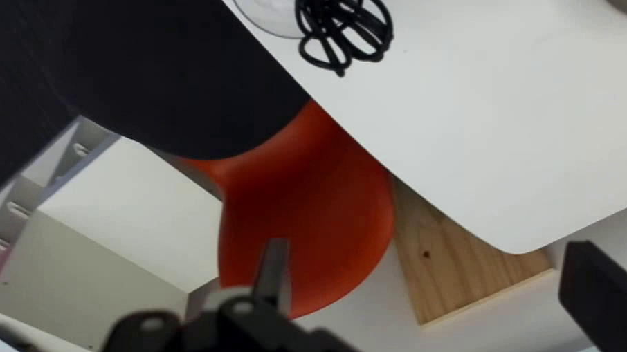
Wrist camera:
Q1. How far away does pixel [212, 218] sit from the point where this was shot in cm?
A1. about 119.1 cm

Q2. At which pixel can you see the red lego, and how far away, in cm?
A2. can't see any red lego

